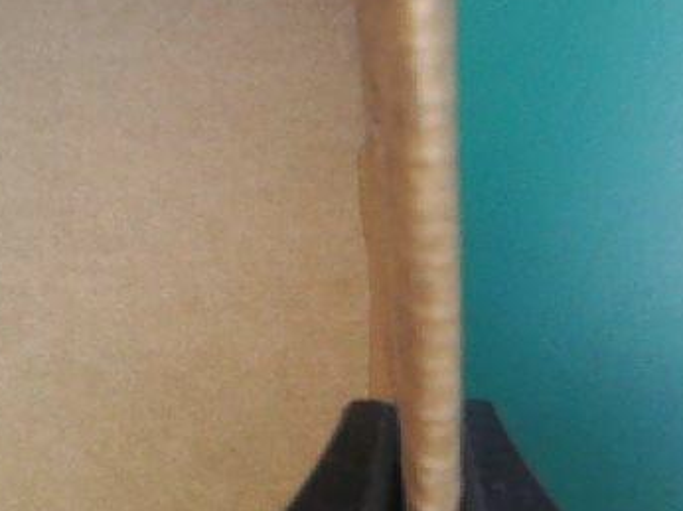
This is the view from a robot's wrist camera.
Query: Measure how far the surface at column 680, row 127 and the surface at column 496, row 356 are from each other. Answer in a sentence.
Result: The distance is about 0.117 m.
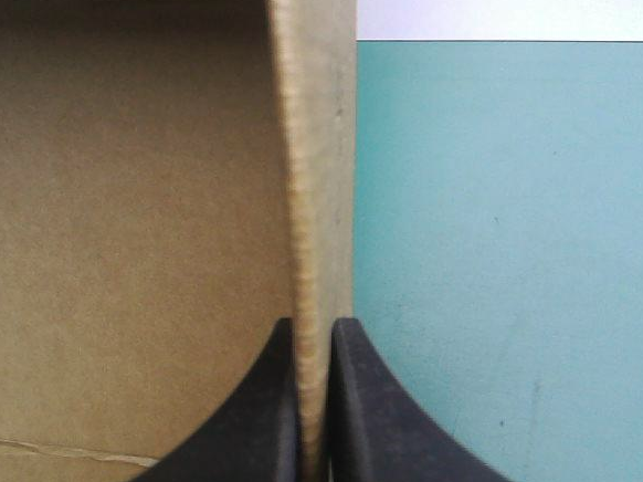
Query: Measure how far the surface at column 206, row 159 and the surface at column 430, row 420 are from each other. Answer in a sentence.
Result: The distance is about 0.161 m.
